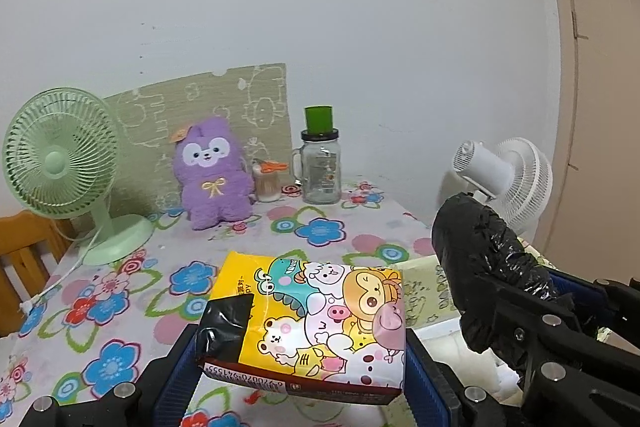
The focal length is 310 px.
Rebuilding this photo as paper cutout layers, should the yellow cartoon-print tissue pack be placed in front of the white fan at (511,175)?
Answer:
yes
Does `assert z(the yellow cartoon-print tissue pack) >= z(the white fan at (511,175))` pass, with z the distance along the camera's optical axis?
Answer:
no
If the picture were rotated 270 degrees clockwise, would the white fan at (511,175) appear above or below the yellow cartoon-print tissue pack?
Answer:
above
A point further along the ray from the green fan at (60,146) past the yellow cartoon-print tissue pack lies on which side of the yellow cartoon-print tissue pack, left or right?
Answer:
right
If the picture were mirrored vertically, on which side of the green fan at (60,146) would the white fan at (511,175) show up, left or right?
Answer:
right
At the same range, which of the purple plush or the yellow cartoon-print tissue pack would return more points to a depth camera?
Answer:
the purple plush
